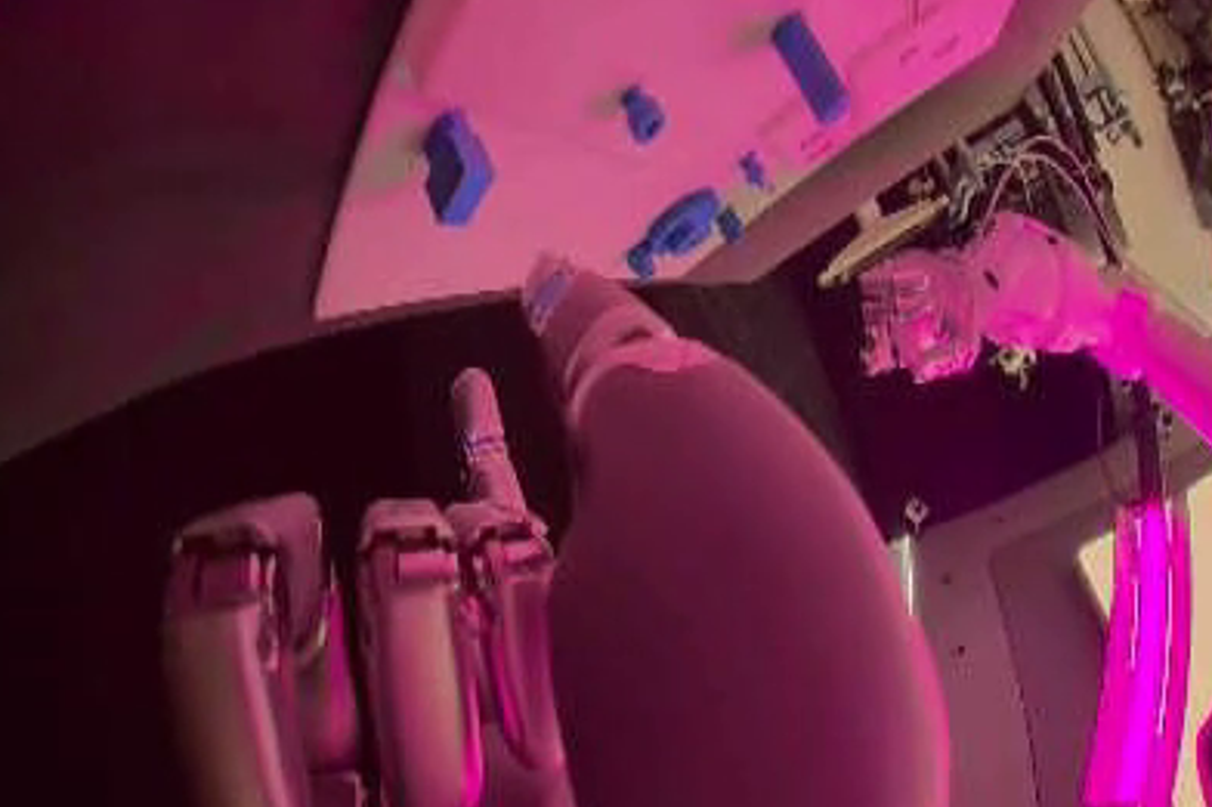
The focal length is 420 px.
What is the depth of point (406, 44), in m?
0.086
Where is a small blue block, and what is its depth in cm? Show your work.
Location: (456, 168)
Edges: (441, 116), (470, 217)
Size in the image = √((470 − 441)² + (217 − 116)²) = 105 px
Real size ≈ 3.0 cm
Depth = focal length × real size ÷ size in the image = 420 × 3.0 ÷ 105 = 12.0 cm
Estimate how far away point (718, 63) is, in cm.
13.5
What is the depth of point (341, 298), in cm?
16.8
